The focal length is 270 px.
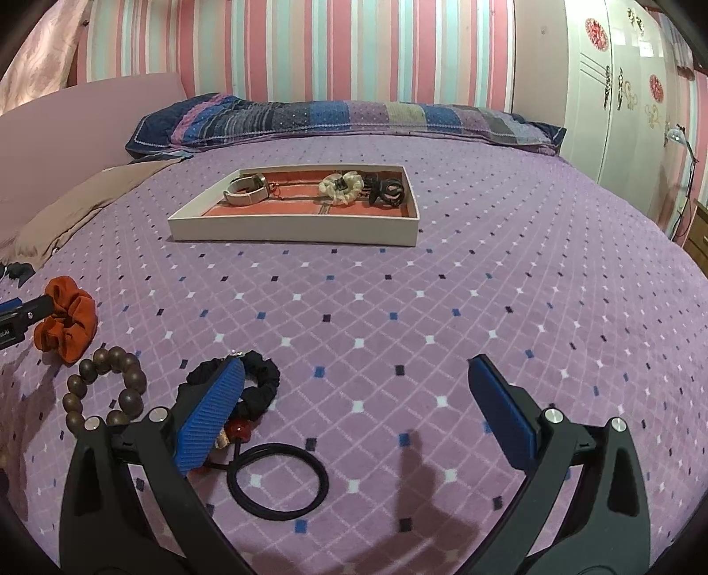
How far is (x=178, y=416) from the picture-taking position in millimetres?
65

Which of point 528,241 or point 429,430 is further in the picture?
point 528,241

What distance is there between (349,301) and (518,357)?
14.7 centimetres

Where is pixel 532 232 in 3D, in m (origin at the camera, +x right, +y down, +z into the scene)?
(0.278, -0.076, 0.353)

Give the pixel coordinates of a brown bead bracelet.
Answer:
(107, 389)

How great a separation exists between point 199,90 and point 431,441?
84.08 inches

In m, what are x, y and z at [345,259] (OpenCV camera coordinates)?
(-0.008, -0.023, 0.285)

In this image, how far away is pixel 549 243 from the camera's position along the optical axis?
0.33 m

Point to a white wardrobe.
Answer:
(620, 88)

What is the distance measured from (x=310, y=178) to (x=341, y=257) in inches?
11.10

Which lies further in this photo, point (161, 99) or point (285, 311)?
point (161, 99)

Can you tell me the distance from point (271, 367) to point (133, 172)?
3.314ft

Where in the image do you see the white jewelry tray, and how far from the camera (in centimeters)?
[291,228], 30.4 centimeters

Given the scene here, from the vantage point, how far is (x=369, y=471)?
0.404 ft

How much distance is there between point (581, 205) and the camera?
0.49 m

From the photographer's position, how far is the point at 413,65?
1.30 m

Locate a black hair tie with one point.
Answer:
[278, 481]

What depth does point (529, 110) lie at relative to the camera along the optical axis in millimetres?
1219

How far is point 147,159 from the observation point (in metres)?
0.85

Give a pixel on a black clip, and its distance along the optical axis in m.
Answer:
(386, 192), 0.387 m

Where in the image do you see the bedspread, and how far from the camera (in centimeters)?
[486,286], 24.7 centimeters

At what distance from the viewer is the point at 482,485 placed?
0.11m

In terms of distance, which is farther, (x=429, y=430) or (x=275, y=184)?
(x=275, y=184)
